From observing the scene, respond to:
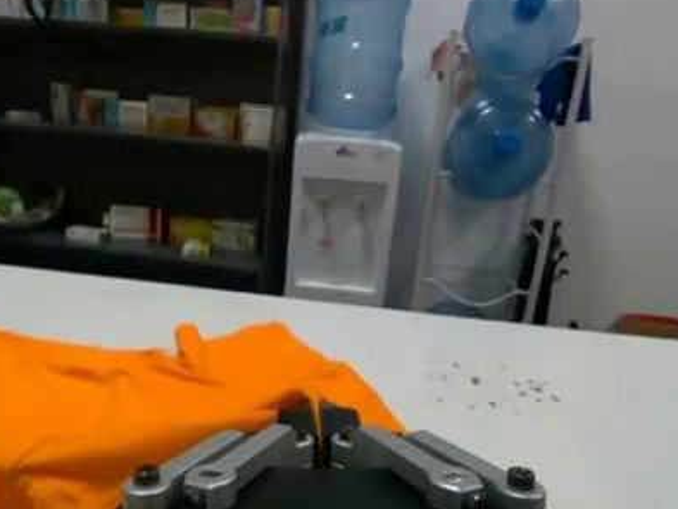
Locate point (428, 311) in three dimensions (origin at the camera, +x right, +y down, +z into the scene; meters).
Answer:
(0.278, 0.181, 1.827)

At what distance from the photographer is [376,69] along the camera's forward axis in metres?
1.584

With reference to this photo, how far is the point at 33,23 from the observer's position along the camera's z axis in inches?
62.58

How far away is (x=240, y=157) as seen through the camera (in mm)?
1932

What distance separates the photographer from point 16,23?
1.619 metres

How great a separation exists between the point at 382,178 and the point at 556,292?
0.827 meters

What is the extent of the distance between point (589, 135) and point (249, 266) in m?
1.135

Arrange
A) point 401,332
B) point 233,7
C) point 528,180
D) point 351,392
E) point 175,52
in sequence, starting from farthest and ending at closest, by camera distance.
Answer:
point 175,52 → point 233,7 → point 528,180 → point 401,332 → point 351,392

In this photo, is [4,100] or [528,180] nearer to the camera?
[528,180]

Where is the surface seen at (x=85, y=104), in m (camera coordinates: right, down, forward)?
(-0.850, -0.502, 1.864)

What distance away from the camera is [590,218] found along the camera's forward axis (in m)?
1.932

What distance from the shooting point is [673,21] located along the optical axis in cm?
176.7

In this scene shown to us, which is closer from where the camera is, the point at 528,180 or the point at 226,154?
the point at 528,180

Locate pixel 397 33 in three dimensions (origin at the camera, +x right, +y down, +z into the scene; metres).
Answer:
(0.152, -0.588, 1.577)

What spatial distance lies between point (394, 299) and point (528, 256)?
1.493ft

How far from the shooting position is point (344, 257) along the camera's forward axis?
167.2cm

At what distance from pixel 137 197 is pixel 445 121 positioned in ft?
3.578

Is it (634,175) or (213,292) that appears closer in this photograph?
(213,292)

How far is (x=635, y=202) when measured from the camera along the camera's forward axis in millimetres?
1911

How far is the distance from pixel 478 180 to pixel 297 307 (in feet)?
3.389

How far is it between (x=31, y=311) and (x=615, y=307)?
6.234 ft

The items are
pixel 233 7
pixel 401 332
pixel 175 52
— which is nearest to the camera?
pixel 401 332

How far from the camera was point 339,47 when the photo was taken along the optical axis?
1.561 meters
